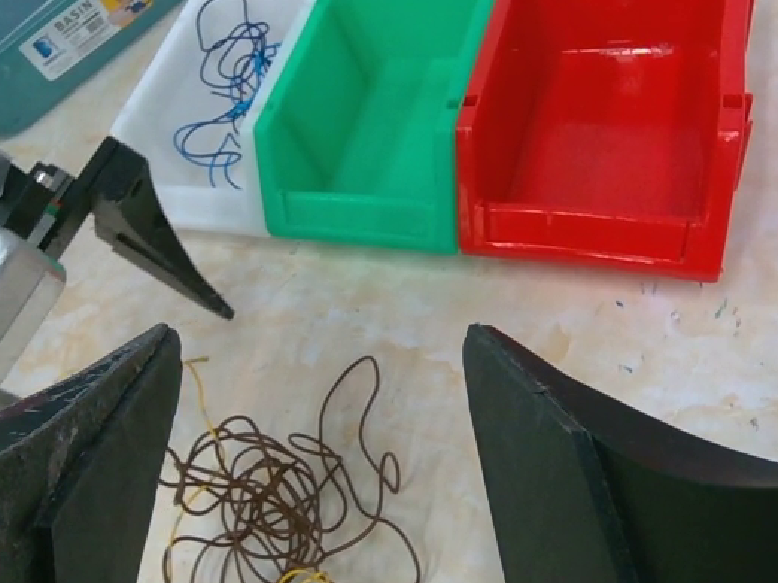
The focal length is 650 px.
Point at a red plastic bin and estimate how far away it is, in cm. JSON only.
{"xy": [602, 133], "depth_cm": 37.4}
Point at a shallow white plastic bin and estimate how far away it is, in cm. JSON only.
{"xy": [221, 148], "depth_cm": 47.6}
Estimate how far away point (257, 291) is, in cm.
41.4
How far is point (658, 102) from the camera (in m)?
0.370
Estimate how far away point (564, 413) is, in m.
0.091
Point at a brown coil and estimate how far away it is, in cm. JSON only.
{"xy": [255, 480], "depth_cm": 34.2}
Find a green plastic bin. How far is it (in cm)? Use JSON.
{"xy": [356, 125], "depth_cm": 45.0}
